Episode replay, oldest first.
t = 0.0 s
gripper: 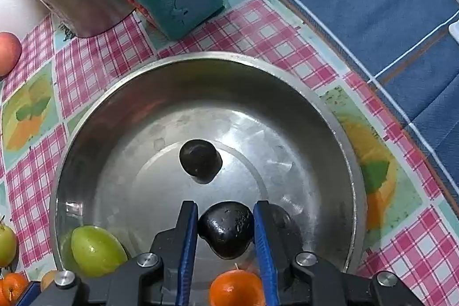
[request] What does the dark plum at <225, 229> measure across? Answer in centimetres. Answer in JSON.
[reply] {"estimate_cm": 2.4}
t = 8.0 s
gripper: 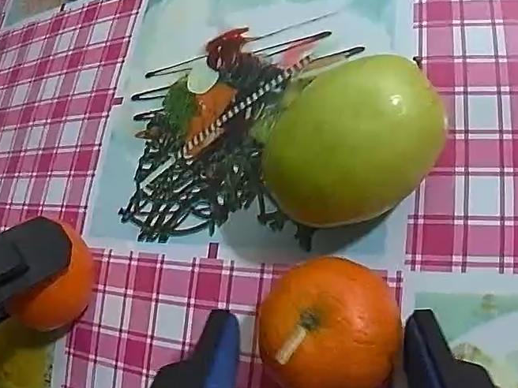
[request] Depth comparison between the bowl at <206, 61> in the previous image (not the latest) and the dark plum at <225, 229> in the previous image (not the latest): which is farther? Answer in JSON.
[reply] {"estimate": "bowl"}
